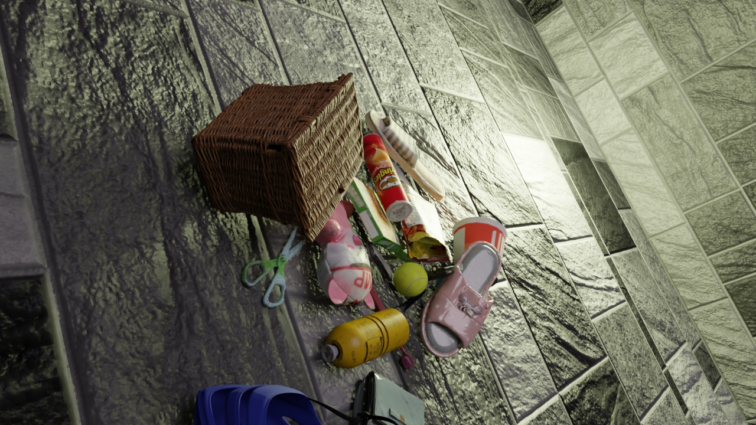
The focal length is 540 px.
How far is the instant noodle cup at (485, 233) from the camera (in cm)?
120.9
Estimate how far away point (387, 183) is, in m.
1.067
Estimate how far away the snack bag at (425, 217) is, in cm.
110.8
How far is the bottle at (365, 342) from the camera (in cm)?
86.4
